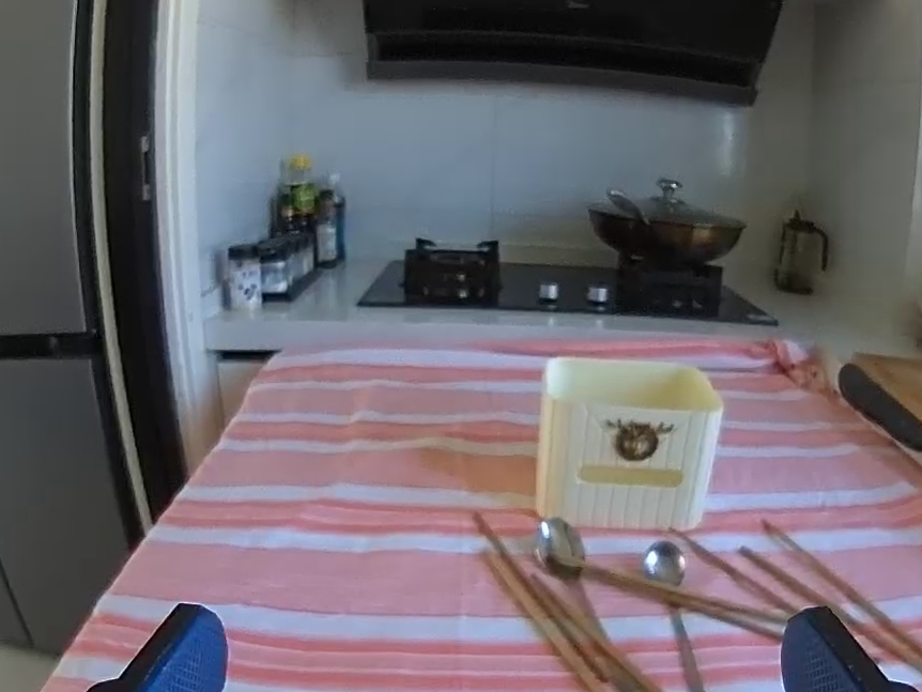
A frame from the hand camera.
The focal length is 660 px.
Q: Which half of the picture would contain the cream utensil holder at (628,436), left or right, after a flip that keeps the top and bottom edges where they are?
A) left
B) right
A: A) left
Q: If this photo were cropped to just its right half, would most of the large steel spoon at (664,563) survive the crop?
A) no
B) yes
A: B) yes
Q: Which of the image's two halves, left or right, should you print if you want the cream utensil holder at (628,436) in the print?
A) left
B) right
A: B) right
